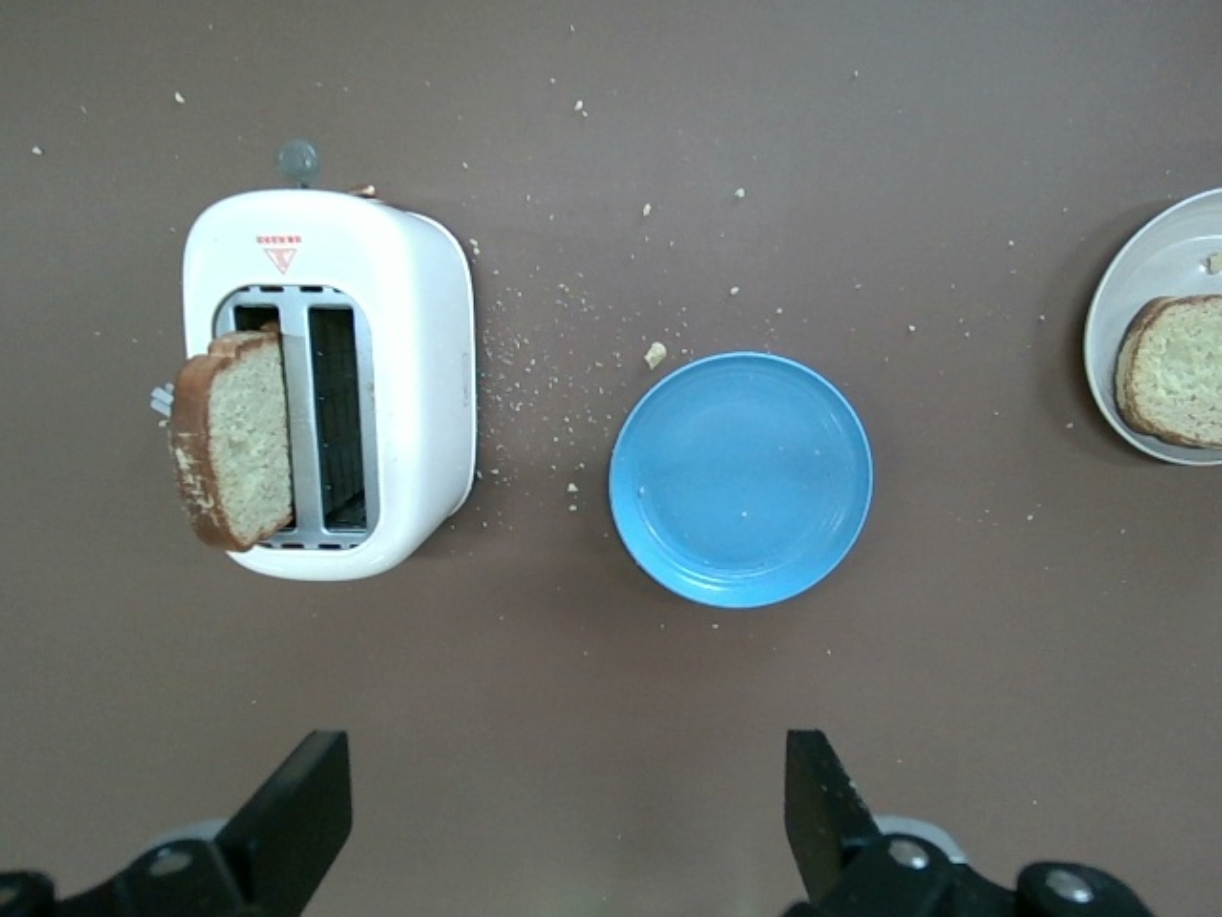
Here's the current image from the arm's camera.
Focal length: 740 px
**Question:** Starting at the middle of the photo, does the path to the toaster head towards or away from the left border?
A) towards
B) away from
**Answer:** A

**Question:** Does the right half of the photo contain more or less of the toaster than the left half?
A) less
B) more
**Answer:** A

